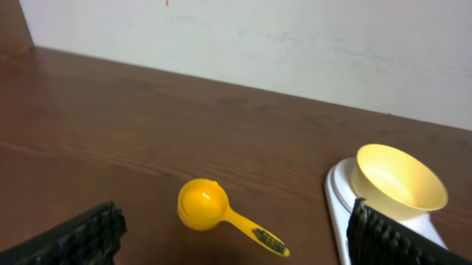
The gap between the jaw tips and the white kitchen scale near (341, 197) is about 299 mm.
With respect to the fingers, the pale-yellow bowl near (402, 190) is located on the right.
The approach-axis offset between the TCP and the pale-yellow bowl is 210 mm.
